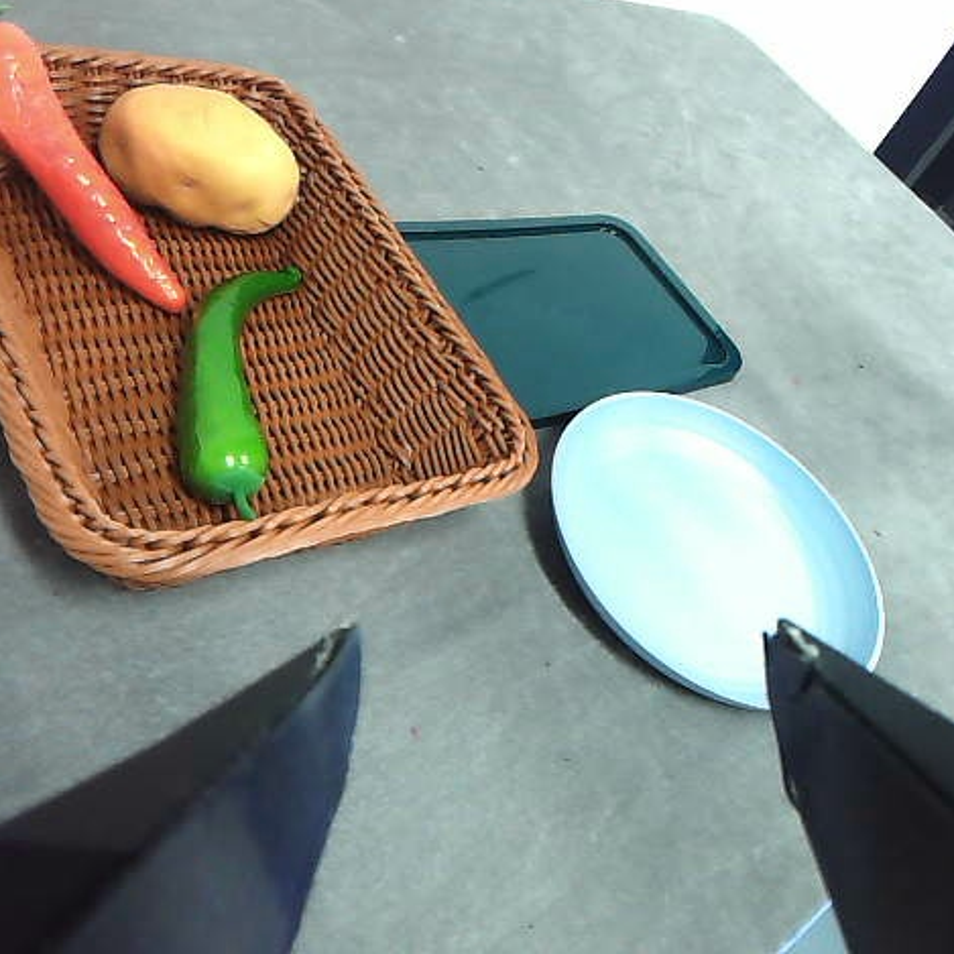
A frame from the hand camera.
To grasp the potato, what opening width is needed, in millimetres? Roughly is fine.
64
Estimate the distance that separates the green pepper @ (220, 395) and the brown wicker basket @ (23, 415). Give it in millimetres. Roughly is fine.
80
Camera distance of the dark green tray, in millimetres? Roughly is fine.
594
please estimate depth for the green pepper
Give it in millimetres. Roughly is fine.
371
